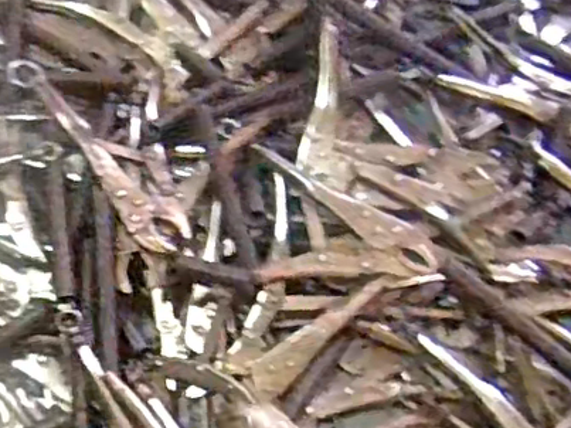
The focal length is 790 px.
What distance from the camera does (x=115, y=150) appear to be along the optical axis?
0.78 meters

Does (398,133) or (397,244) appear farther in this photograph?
(398,133)

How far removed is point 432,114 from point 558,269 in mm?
195

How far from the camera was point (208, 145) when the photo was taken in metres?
0.80

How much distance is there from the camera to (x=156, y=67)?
861 mm

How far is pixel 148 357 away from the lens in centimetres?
74.8

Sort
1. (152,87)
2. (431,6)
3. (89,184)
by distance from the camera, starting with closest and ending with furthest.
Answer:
1. (89,184)
2. (152,87)
3. (431,6)

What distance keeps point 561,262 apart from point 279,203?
0.887 ft

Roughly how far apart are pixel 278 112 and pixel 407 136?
0.458 ft

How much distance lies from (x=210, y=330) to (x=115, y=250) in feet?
0.38

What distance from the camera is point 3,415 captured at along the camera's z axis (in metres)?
0.71

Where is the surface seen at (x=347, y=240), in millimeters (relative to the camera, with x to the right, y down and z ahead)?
(55, 24, 792)

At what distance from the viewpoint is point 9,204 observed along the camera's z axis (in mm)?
747

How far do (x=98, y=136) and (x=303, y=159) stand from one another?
0.21 meters

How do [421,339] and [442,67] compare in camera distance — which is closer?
[421,339]

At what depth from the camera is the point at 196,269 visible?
2.487 ft

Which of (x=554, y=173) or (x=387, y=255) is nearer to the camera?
(x=387, y=255)

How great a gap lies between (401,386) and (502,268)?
155 mm

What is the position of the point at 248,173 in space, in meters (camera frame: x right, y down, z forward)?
(-0.039, -0.041, 0.807)

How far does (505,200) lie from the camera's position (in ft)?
2.80

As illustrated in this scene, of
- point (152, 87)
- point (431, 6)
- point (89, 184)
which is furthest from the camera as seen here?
point (431, 6)

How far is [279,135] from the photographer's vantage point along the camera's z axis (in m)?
0.83

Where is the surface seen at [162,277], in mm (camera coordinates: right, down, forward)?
(-117, 60, 745)
